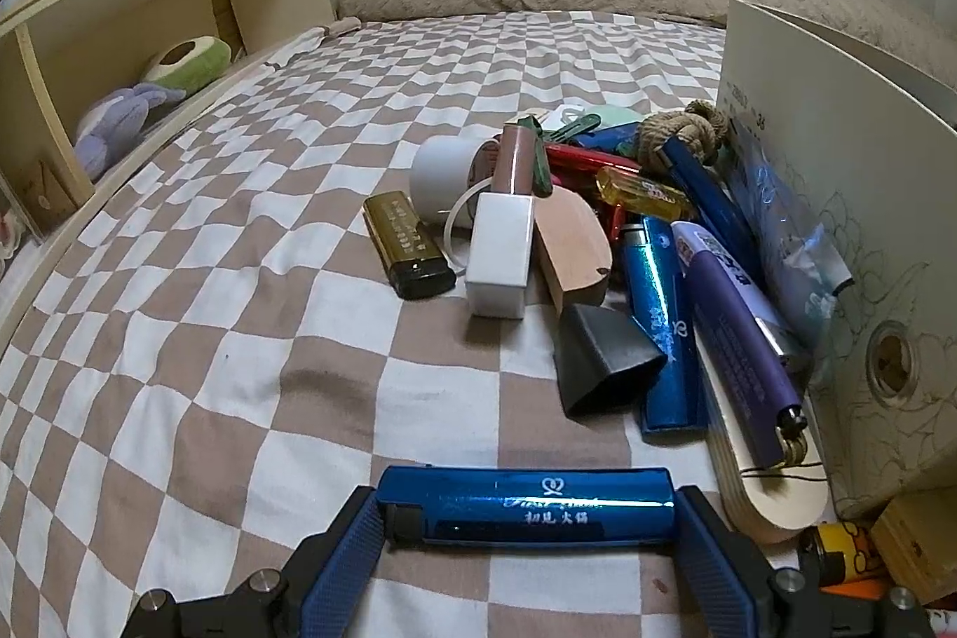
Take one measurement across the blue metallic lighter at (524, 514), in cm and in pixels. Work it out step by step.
True size ≈ 2.0 cm
Opposite edges: (524, 547), (525, 470)
Size in pixels = √((525 − 524)² + (547 − 470)²) = 77 px
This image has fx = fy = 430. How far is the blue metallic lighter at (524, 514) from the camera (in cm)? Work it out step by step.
Distance = focal length × true size / size in pixels = 430 × 2.0 / 77 = 11.2 cm
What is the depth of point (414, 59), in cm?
40.5
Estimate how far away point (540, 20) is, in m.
0.547
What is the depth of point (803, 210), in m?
0.117
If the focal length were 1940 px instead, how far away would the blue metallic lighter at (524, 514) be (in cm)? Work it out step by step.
Distance = focal length × true size / size in pixels = 1940 × 2.0 / 77 = 50.4 cm
